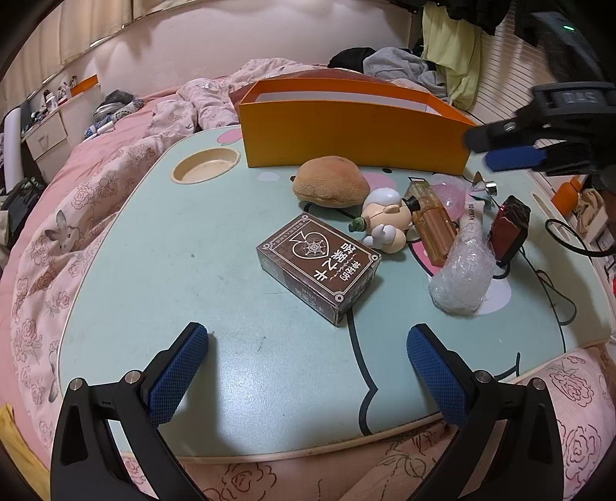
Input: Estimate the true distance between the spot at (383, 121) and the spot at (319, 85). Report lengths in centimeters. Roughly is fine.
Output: 13 centimeters.
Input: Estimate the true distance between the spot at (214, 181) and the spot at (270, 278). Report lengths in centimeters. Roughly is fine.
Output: 12 centimeters.
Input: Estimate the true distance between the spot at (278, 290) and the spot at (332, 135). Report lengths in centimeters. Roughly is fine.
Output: 14 centimeters.
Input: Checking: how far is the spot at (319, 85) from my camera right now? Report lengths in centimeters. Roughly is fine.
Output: 24 centimeters.
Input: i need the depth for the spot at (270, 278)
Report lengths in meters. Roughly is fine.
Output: 0.13 meters.
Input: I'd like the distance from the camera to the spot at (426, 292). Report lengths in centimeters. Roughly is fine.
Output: 13 centimeters.
